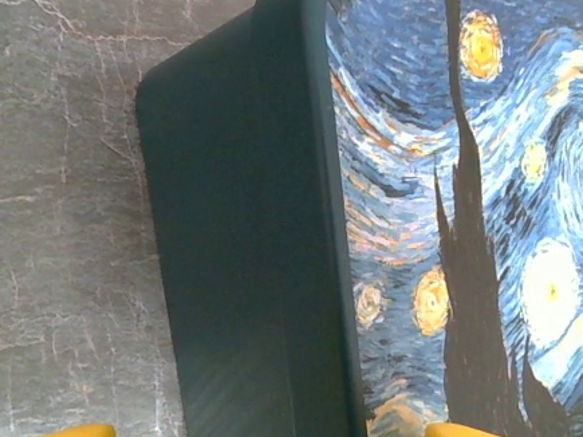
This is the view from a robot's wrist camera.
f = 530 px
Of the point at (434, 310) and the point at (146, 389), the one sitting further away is the point at (146, 389).
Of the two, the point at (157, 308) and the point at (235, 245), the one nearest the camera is the point at (235, 245).
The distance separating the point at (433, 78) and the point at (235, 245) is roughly 47 millimetres.
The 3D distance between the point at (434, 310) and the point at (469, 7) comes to 54 millimetres.
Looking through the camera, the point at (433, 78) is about 92 millimetres away.
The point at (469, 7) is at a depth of 97 millimetres.
